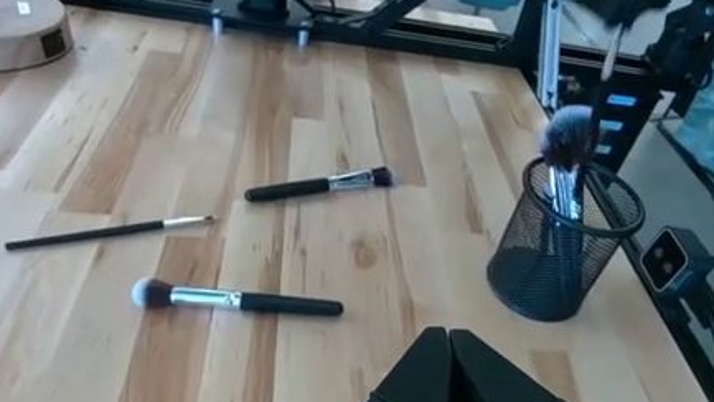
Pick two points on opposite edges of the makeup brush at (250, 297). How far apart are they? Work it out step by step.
True size ≈ 13.7 cm
Edge pixels: (132, 293), (338, 301)
Size in the image = √((338 − 132)² + (301 − 293)²) = 206 px
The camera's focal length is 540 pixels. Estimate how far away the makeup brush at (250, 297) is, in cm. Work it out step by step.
Depth = focal length × true size / size in the image = 540 × 13.7 / 206 = 35.9 cm
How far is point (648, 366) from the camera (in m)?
0.41
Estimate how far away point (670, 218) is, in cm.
210.6
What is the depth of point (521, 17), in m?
0.72
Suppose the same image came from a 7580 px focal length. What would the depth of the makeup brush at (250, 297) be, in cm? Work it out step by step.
Depth = focal length × true size / size in the image = 7580 × 13.7 / 206 = 504.1 cm
